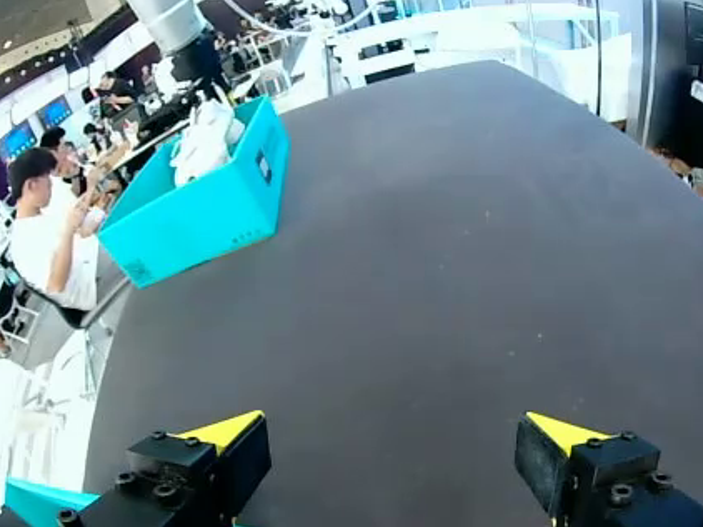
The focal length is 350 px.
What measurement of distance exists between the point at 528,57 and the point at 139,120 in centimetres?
263.6

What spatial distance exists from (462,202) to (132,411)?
53.6 cm

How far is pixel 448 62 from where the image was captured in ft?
5.11

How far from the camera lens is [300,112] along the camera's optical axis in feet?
3.19

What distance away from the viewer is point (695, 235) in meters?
0.29

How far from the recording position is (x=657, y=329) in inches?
9.53

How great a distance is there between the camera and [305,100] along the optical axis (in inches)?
96.05

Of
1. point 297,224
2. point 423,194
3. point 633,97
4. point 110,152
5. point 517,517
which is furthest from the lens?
point 110,152

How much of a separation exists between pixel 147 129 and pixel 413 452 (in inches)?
97.57

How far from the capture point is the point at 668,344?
227 mm

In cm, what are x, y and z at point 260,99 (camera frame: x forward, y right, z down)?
(71.9, -21.3, -37.0)

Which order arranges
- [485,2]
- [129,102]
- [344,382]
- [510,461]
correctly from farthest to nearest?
[485,2], [129,102], [344,382], [510,461]

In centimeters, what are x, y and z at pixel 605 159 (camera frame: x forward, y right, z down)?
(43.8, 39.7, -17.6)

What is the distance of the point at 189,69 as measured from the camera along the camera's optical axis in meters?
0.55

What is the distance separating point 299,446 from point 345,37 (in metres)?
2.27

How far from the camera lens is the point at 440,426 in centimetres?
26.6

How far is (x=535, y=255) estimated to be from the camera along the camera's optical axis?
0.36 m

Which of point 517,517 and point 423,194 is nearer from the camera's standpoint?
point 517,517

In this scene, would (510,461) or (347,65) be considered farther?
(347,65)

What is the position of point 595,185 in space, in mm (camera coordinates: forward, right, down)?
(403, 339, -117)

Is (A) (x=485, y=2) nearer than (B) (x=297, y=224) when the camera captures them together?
No

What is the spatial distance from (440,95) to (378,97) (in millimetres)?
178

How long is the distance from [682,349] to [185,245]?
2.195 ft
